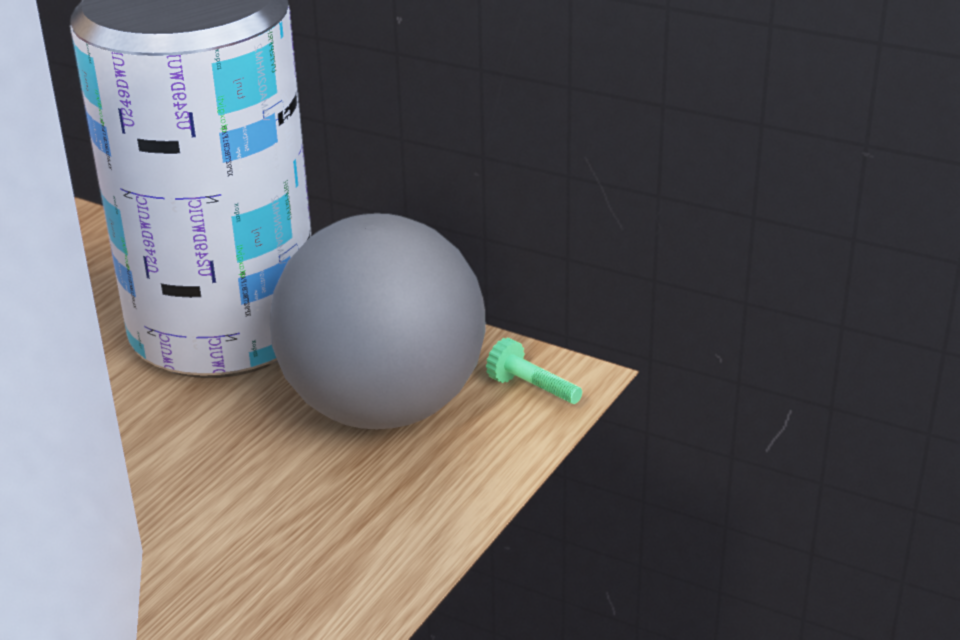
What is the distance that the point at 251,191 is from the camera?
1.520ft

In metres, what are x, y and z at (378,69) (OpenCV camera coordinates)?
(-0.045, -0.112, 0.668)

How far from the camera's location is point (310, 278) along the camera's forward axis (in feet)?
1.442

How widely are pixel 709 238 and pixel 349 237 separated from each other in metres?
0.231

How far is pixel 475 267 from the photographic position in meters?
0.700

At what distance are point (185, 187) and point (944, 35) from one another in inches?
10.93

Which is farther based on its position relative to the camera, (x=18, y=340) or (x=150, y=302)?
(x=150, y=302)

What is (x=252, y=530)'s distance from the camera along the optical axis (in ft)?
1.426

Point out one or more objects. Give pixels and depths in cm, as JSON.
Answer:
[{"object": "can", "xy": [195, 171], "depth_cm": 45.2}]

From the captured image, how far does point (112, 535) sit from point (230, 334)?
0.400 feet

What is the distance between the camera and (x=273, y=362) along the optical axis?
50.1cm

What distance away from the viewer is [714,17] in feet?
1.898

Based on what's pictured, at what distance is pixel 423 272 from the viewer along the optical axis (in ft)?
1.439

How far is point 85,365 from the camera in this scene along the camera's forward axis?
14.11 inches

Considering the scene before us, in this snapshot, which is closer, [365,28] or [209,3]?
[209,3]

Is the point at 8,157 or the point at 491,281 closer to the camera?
the point at 8,157

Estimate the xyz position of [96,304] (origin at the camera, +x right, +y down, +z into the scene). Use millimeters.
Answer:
(-138, -6, 539)

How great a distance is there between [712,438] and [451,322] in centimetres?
27.4
